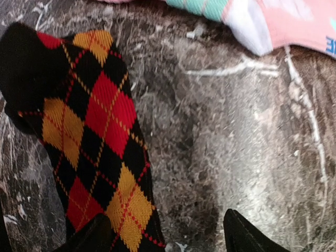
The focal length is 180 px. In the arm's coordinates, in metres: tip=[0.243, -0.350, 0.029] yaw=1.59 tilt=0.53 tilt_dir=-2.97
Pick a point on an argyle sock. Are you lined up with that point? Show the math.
Argyle sock: pixel (94, 141)
Going straight down, the gripper lands at: (170, 211)
Gap right in the picture ≈ -0.047 m
Gap up in the picture ≈ 0.047 m
Picture right, in the arm's axes = (cos(yaw), sin(yaw)) = (cos(1.59), sin(1.59)) = (-0.019, 1.000)
Picture up, in the arm's axes = (-sin(yaw), cos(yaw)) = (-1.000, -0.019)
Move = gap right · picture right + gap up · picture up = -0.047 · (-0.019, 1.000) + 0.047 · (-1.000, -0.019) = (-0.046, -0.048) m
New position = tip + move = (0.243, -0.350) + (-0.046, -0.048) = (0.197, -0.398) m
Distance to move = √((-0.046)² + (-0.048)²) = 0.066 m
Lined up (within 0.02 m)? 0.066 ≥ 0.02, so no
